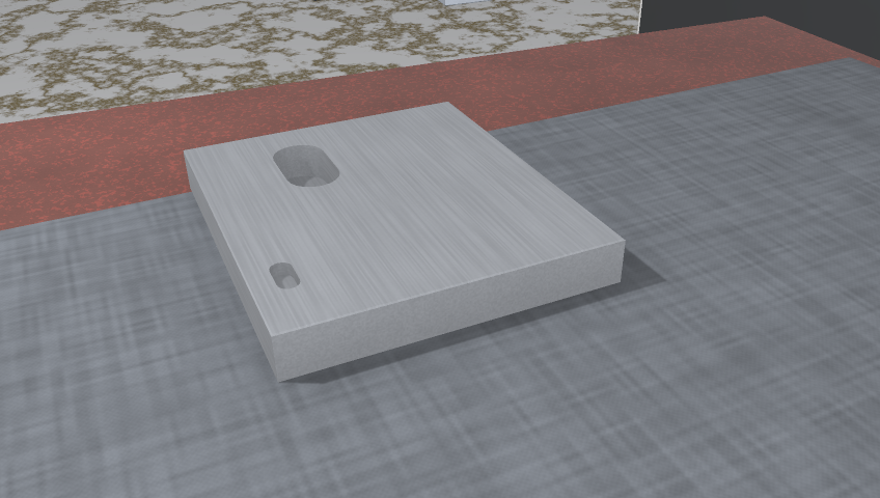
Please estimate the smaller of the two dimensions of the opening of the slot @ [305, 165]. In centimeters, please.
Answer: Around 2.1cm.
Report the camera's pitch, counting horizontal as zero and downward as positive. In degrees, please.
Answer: Around 32°.
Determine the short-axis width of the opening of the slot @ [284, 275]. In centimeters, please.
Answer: Around 0.8cm.
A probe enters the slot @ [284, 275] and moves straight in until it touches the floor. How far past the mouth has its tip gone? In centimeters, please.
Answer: Around 0.5cm.
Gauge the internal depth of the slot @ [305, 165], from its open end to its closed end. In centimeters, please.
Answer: Around 1.5cm.
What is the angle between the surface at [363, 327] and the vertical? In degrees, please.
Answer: Around 0°.
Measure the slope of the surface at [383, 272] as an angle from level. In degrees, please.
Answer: Around 0°.
